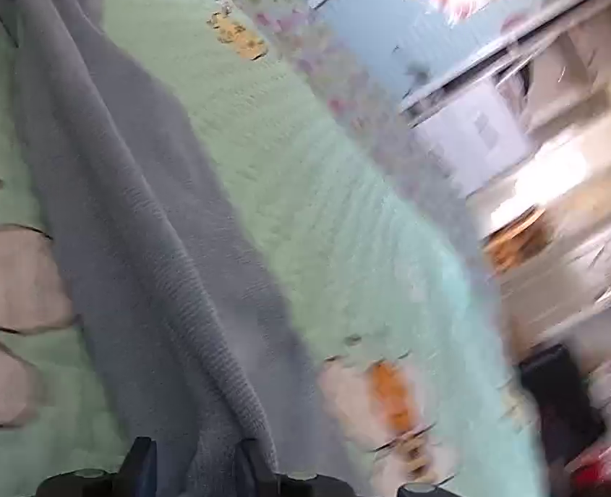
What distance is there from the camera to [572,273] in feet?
7.50

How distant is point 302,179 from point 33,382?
1.054 feet

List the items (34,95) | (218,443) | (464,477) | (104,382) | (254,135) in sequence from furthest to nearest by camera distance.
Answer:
(254,135) > (464,477) > (34,95) > (104,382) > (218,443)

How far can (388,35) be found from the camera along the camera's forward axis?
211.8 cm

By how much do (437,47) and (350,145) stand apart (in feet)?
5.70

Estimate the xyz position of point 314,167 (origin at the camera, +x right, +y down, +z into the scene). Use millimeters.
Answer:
(10, -75, 500)

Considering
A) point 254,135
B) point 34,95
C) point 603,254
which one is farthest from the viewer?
point 603,254

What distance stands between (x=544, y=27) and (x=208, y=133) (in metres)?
2.30

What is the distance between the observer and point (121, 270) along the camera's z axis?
20.1cm

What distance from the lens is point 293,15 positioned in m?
0.89

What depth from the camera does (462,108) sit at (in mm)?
2177

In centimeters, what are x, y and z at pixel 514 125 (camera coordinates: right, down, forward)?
(91.0, -54.1, 216.7)

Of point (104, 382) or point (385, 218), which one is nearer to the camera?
point (104, 382)

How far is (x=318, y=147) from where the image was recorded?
54.1cm

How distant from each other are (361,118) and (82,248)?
590 mm

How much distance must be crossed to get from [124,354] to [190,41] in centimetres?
40.0

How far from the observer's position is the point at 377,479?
294 mm

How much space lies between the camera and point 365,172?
1.951 ft

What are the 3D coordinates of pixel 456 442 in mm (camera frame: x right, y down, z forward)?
(123, 145, 391)

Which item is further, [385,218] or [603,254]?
[603,254]

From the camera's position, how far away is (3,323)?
0.598ft

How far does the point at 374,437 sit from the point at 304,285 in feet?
0.36

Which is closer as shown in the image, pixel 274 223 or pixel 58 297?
pixel 58 297
